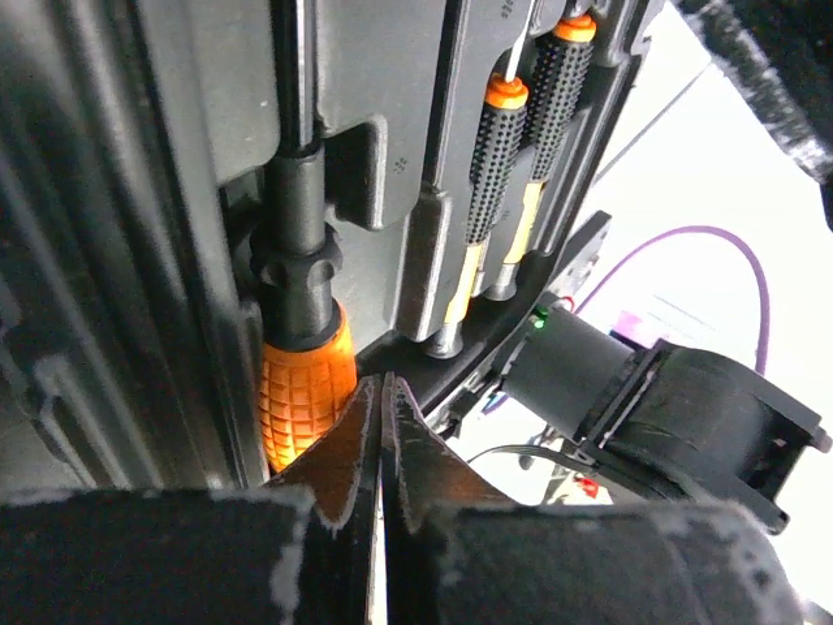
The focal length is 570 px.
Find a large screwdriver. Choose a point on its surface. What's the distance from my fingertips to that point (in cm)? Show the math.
Where the fingertips would meet: pixel (378, 384), depth ≈ 14.9 cm
Large screwdriver: pixel (310, 376), depth ≈ 12.7 cm
Forward = object depth - fingertip depth = 12.7 - 14.9 = -2.2 cm
Right of the fingertips ≈ -1.5 cm
Down from the fingertips ≈ -0.4 cm
Straight-line distance = √(forward² + right² + down²) = √((-2.2)² + (-1.5)² + (-0.4)²) = 2.7 cm
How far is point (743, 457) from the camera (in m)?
0.255
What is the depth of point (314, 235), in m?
0.110
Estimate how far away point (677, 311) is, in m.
0.632
